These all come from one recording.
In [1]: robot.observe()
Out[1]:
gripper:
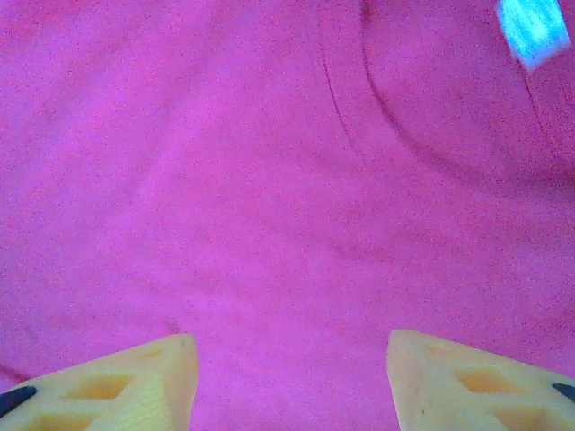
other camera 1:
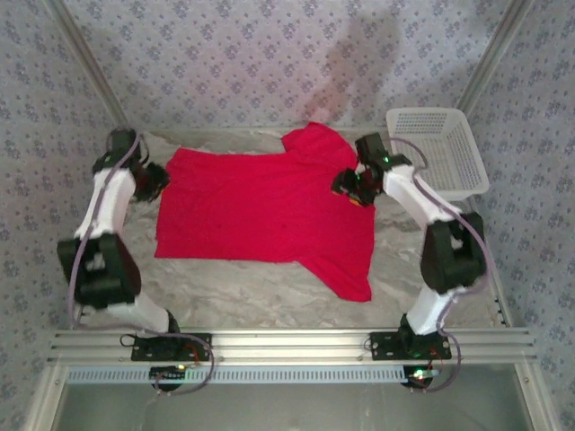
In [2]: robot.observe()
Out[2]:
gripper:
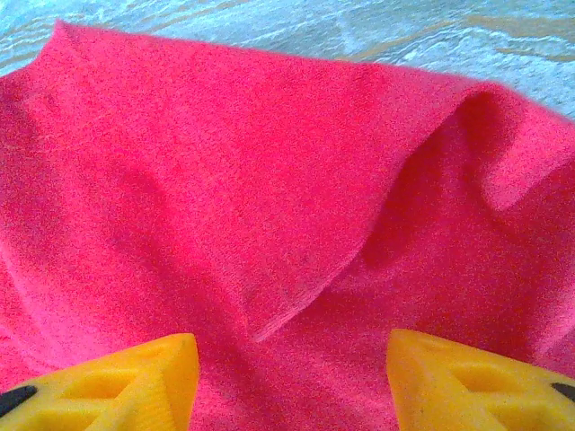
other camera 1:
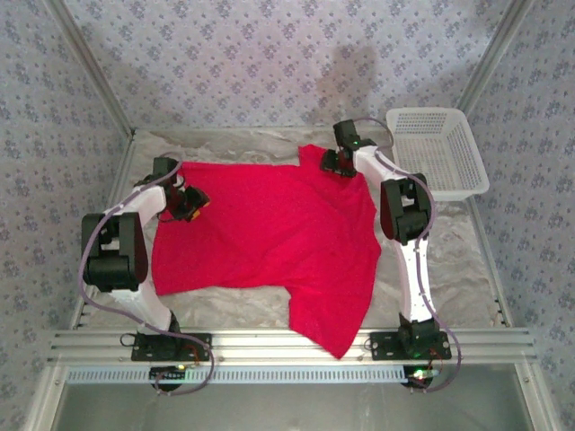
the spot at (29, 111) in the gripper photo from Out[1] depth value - 29.4 centimeters
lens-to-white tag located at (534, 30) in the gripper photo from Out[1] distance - 14.0 centimeters
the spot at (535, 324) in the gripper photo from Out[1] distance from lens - 16.6 centimeters
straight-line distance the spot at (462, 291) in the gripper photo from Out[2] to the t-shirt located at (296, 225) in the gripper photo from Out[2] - 5.2 centimeters
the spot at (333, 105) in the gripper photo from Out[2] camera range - 10.9 centimeters
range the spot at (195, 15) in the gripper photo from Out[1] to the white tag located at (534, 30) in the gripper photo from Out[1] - 17.6 centimeters
